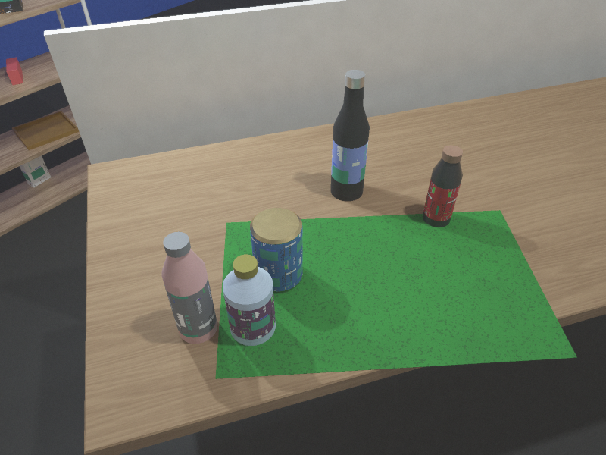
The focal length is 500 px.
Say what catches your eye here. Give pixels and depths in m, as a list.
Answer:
- bottle (249, 302): 0.619 m
- can (278, 246): 0.678 m

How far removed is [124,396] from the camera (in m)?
0.631

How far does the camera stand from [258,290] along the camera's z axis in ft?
2.039

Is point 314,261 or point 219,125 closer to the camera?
point 314,261

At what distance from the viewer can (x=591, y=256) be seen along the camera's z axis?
2.629ft

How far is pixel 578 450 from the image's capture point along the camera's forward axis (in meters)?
1.373

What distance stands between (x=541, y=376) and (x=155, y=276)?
128.5 centimetres

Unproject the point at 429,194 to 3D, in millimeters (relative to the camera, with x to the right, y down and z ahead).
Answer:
(209, -54, 822)

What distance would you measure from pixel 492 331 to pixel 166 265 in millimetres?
453

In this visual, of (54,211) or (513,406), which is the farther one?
(54,211)

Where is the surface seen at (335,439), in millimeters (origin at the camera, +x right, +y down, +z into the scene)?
(92, 593, 1396)

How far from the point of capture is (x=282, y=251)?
687mm

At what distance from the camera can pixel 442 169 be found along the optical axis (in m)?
0.780

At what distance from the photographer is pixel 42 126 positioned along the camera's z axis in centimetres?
207.1

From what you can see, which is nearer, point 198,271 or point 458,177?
point 198,271

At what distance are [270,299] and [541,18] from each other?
3.267 feet

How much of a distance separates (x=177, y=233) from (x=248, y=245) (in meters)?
0.236

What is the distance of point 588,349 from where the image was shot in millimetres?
1601
